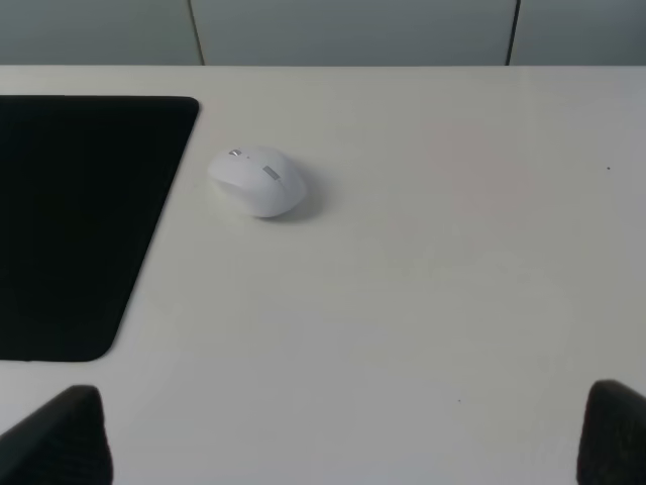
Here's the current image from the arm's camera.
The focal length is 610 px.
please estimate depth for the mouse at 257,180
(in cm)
50.3 centimetres
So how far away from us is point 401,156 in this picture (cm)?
55.7 centimetres
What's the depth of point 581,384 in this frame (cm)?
41.0 centimetres
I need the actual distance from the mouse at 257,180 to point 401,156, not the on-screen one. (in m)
0.138 metres
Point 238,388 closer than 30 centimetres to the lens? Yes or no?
No
